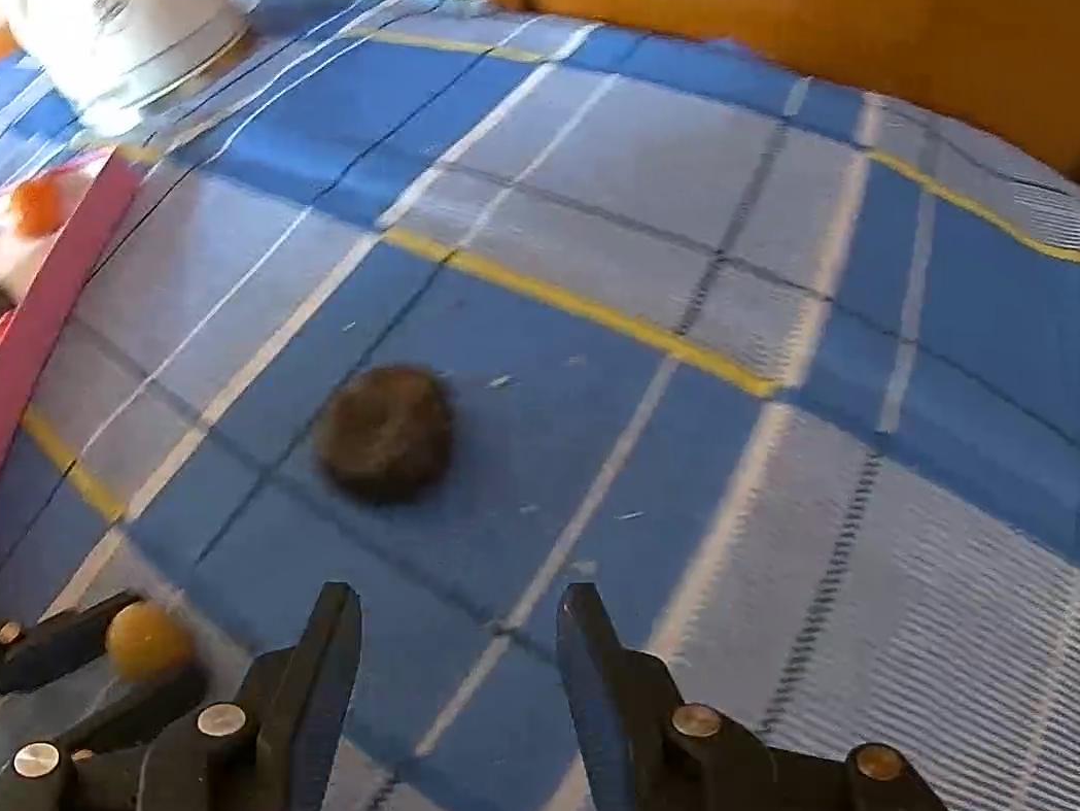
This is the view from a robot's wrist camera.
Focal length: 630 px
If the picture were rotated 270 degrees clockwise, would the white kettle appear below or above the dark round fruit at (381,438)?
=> below
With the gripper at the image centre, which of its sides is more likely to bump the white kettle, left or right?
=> left
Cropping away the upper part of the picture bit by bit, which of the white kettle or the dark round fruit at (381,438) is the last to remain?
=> the dark round fruit
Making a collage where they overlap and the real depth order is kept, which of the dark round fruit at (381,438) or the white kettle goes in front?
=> the dark round fruit
